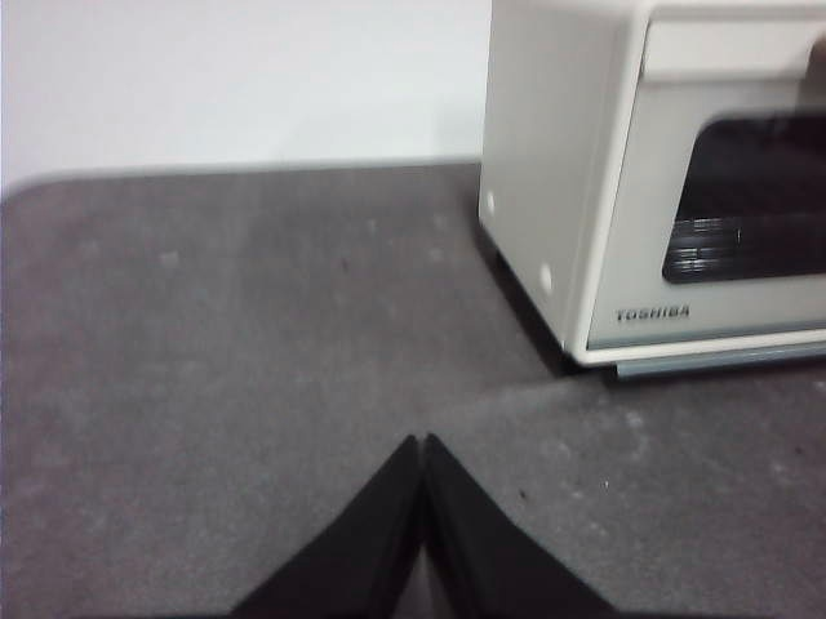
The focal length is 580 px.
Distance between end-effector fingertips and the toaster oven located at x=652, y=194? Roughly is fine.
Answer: 20 centimetres.
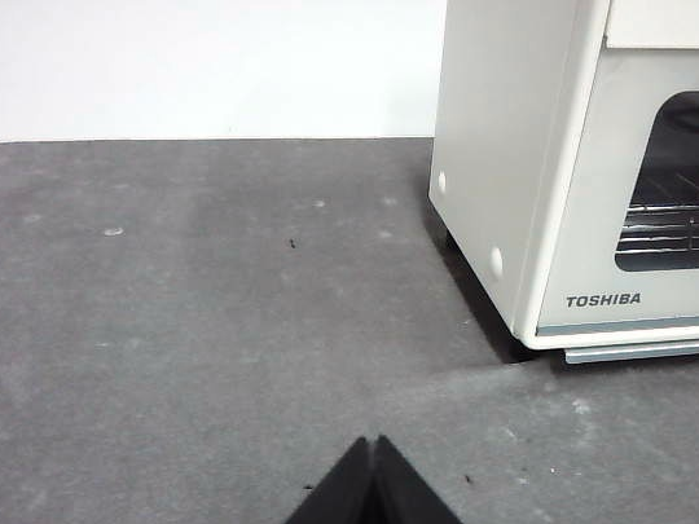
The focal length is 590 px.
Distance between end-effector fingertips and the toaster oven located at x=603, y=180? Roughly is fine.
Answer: 20 centimetres.
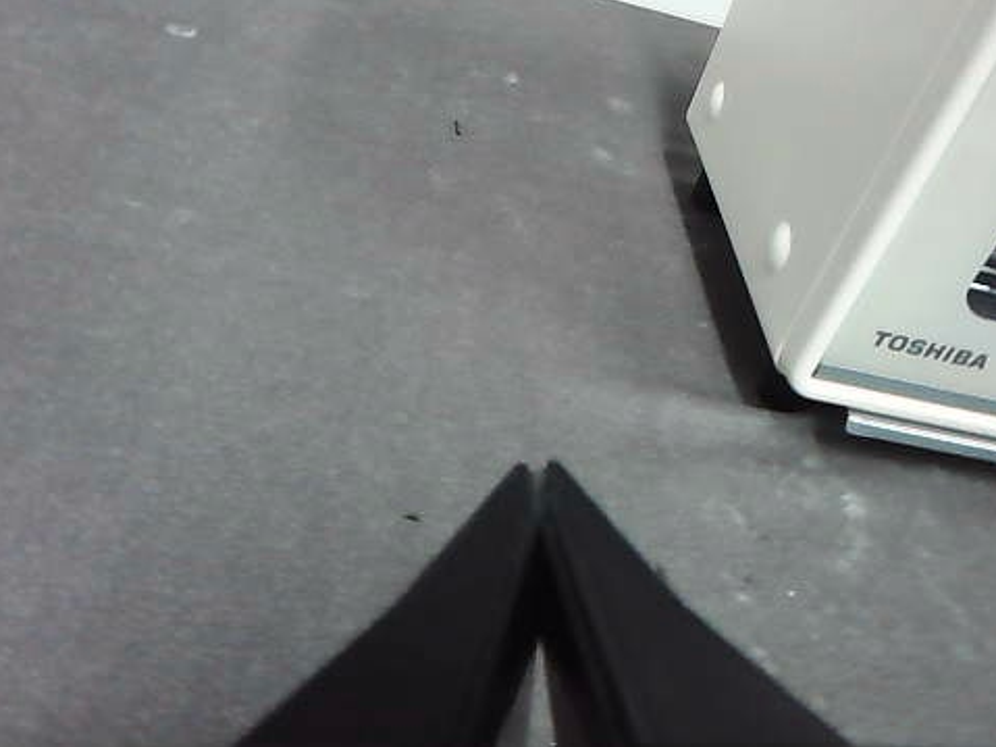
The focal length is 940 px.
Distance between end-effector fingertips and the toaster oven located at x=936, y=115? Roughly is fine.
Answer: 19 centimetres.
